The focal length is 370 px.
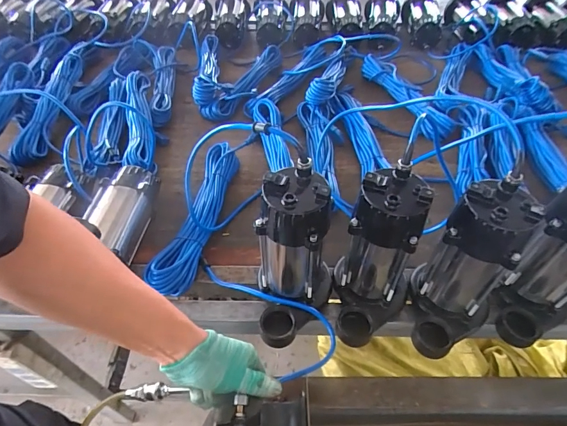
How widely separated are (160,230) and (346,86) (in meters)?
0.599

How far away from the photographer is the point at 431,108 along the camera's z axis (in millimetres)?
878

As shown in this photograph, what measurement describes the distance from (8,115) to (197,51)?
48.7 cm

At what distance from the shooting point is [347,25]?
1.061m

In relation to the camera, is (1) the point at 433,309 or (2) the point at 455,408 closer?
(2) the point at 455,408

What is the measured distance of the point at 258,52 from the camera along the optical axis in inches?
42.90

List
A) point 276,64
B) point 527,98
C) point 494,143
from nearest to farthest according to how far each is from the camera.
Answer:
point 494,143 < point 527,98 < point 276,64

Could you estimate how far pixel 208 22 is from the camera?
1.236 meters

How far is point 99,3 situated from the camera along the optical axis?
125.8 centimetres

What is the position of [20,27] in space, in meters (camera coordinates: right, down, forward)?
(-0.792, -0.560, 1.106)

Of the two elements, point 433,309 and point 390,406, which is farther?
point 433,309

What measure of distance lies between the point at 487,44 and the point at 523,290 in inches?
29.17

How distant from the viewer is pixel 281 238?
46.2cm

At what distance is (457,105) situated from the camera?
2.875ft

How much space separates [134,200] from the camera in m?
0.649

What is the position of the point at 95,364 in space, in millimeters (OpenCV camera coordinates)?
(-674, 543, 1313)

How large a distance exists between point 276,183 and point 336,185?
0.313 m

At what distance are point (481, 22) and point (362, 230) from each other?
3.229 ft

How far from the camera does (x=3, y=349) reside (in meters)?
0.654

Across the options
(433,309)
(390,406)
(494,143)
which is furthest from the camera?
(494,143)

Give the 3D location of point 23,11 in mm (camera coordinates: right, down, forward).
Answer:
(-842, -653, 1187)

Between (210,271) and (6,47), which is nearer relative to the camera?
(210,271)

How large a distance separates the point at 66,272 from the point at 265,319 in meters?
0.294
